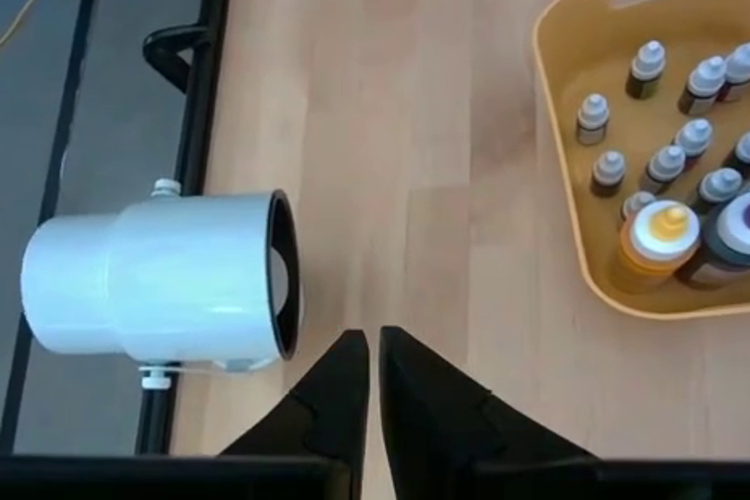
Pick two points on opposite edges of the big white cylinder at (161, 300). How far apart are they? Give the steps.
True span ≈ 9.7 cm
Opposite edges: (156, 198), (164, 359)
Apparent span = sqrt((164 - 156)^2 + (359 - 198)^2) = 161 px
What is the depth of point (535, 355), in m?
0.348
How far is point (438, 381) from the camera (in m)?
0.079
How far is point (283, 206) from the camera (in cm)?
34.9
